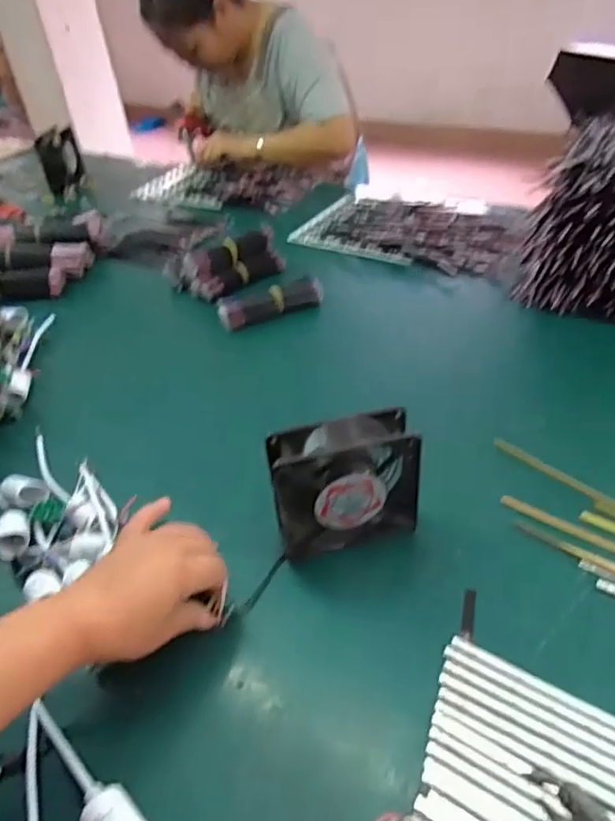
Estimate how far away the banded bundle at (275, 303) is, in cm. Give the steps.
Edge pixels: (218, 318), (320, 287)
Real size ≈ 15.5 cm
Size in the image = sqrt((320 - 218)^2 + (318 - 287)^2) = 107 px
Focal length ≈ 600 px
Distance from the camera = focal length * real size / size in the image = 600 * 15.5 / 107 = 86.9 cm
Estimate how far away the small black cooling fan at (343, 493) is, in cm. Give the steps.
Edge pixels: (273, 498), (420, 467)
Real size ≈ 12.7 cm
Size in the image = sqrt((420 - 273)^2 + (498 - 467)^2) = 150 px
Distance from the camera = focal length * real size / size in the image = 600 * 12.7 / 150 = 50.8 cm
